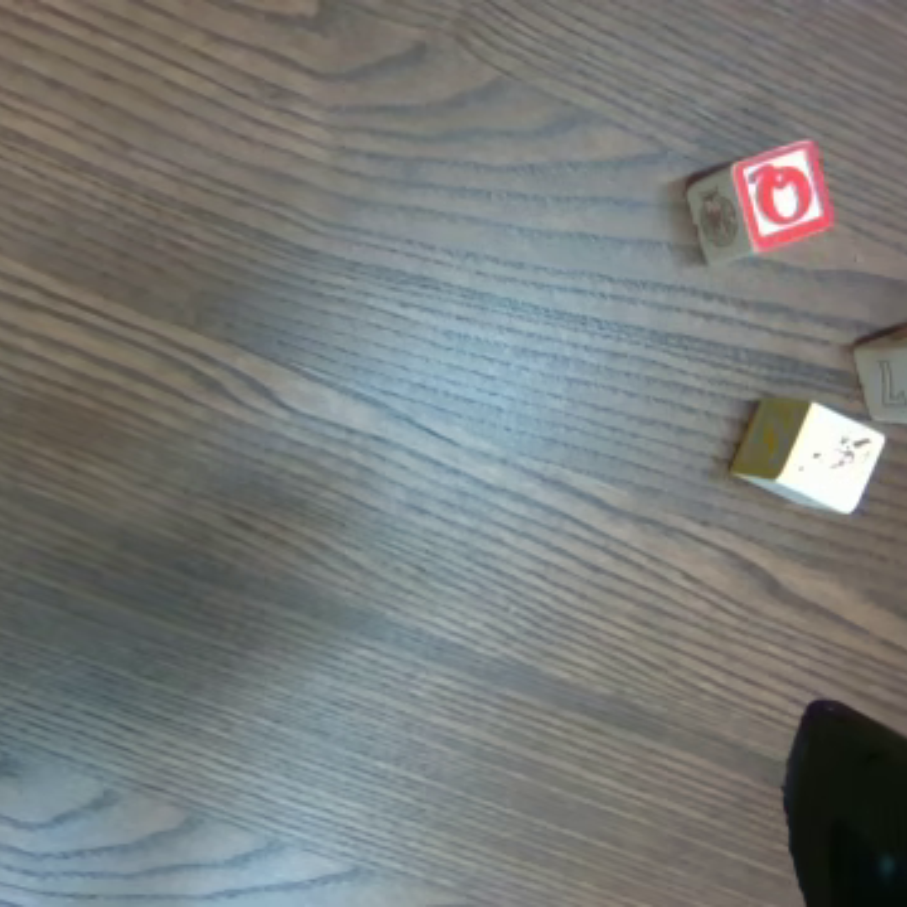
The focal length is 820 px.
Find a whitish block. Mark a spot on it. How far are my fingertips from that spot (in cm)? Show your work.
Where the fingertips would meet: pixel (339, 745), depth ≈ 9.5 cm
Whitish block: pixel (807, 454), depth ≈ 27.2 cm
Forward = object depth - fingertip depth = 27.2 - 9.5 = 17.7 cm
Right of the fingertips ≈ 15.5 cm
Down from the fingertips ≈ -3.4 cm
Straight-line distance = sqrt(forward^2 + right^2 + down^2) = sqrt(17.7^2 + 15.5^2 + (-3.4)^2) = 23.8 cm
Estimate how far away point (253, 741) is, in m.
0.293
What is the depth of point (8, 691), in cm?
28.3
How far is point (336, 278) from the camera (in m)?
0.283
